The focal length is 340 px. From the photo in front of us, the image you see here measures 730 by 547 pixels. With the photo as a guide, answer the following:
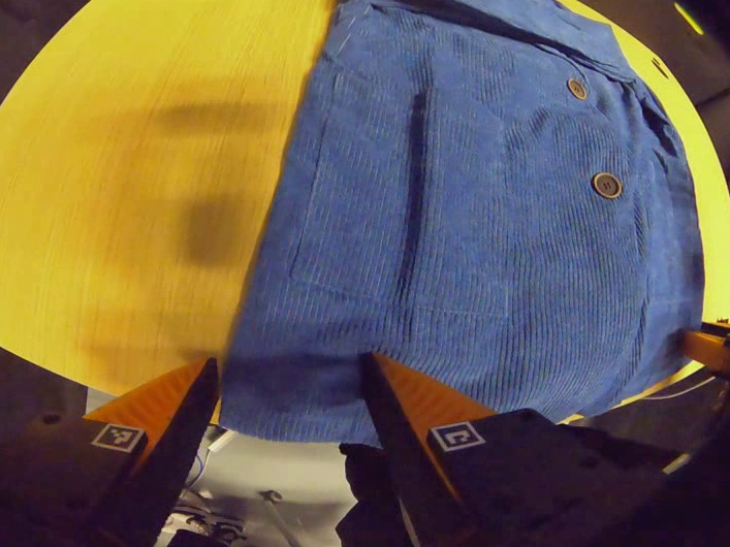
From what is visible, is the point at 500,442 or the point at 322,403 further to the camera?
the point at 322,403

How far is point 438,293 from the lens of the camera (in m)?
0.160

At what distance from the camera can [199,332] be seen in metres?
0.148

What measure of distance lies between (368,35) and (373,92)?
0.201ft

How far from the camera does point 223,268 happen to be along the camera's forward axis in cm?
15.2

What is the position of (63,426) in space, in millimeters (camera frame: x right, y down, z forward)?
(-84, 56, 57)

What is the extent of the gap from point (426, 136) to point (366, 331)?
12.1cm

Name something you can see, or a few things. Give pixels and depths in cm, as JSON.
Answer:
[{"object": "blue corduroy button-front garment", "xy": [454, 212], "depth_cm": 16.7}, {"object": "round yellow wooden bench", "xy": [123, 181], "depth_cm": 14.5}]

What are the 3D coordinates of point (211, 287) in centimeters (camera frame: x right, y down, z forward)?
(-7.5, 0.9, 15.0)

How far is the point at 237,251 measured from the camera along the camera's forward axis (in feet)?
0.503

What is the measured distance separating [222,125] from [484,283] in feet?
0.574

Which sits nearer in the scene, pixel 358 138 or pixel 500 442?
pixel 500 442

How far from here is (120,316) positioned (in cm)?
14.0

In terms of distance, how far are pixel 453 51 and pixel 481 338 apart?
0.214 metres

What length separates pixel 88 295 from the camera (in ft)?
0.449

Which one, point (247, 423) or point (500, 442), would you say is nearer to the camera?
point (500, 442)

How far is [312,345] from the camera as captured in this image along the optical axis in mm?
152

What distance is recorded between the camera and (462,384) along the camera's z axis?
0.158 meters
